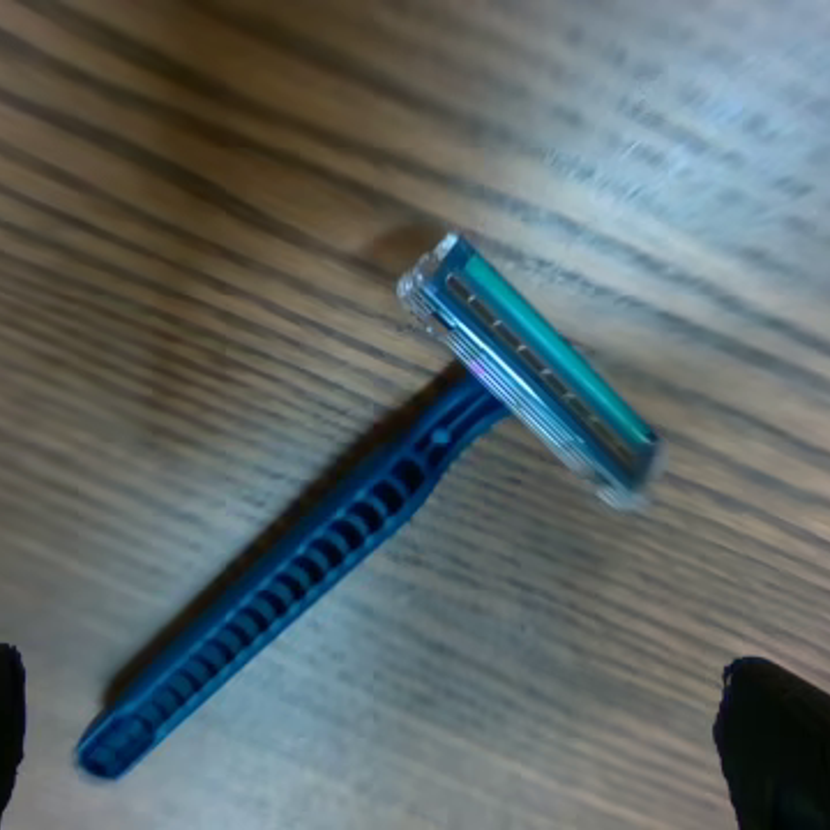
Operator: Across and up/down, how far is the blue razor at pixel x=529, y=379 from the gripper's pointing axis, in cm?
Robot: 2.3 cm to the right, 3.0 cm up
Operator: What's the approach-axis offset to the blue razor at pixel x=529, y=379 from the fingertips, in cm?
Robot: 2.8 cm
